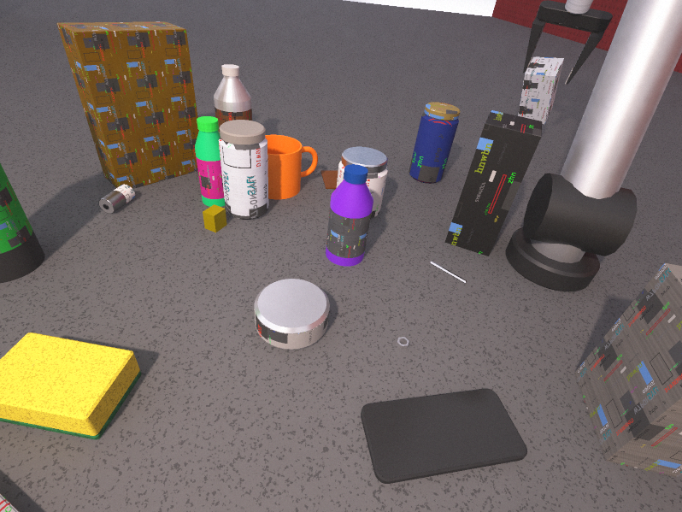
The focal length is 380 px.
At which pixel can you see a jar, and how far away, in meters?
(433, 142), 0.716 meters

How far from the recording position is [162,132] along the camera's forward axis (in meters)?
0.631

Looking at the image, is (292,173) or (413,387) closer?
(413,387)

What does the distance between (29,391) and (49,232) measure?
0.302 metres

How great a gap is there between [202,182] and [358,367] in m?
0.391

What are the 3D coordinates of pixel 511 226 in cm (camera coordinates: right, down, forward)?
(30.6, -5.4, 67.4)

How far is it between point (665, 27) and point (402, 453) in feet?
1.749

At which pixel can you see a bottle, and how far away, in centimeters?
(349, 218), 48.8 centimeters

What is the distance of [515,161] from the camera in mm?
501

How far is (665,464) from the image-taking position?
0.339 m

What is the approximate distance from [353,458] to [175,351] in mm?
212

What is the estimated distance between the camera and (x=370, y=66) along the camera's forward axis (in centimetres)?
159.7

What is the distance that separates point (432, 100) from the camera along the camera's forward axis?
1.275 metres

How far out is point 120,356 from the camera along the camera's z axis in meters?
0.346

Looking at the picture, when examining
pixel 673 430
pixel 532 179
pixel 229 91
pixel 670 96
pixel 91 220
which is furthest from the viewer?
pixel 670 96

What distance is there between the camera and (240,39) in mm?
1760

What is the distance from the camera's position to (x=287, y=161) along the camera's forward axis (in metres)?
0.626

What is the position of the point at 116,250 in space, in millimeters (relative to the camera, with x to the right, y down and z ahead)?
(-306, -7, 514)

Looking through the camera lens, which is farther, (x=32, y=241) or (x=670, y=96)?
(x=670, y=96)

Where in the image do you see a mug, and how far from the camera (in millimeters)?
(286,166), 630 millimeters

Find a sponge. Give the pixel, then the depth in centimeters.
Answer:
(64,385), 31.9 centimeters
